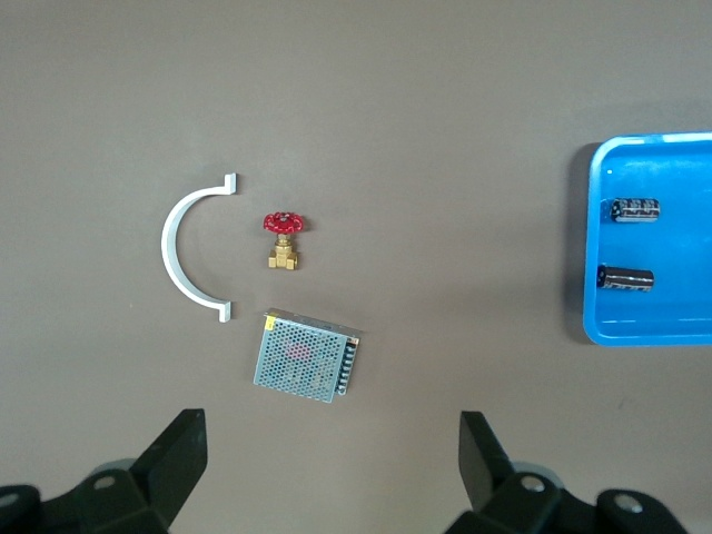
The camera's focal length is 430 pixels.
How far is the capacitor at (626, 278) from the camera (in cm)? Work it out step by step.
Actual span ≈ 6.7 cm
Edge pixels: (598, 276), (653, 281)
Span in pixels = sqrt((653 - 598)^2 + (281 - 276)^2) = 55 px
Distance = focal length * actual span / span in pixels = 430 * 6.7 / 55 = 52.4 cm
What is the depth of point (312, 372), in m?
0.579
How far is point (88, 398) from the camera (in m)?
0.639
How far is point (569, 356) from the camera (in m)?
0.591
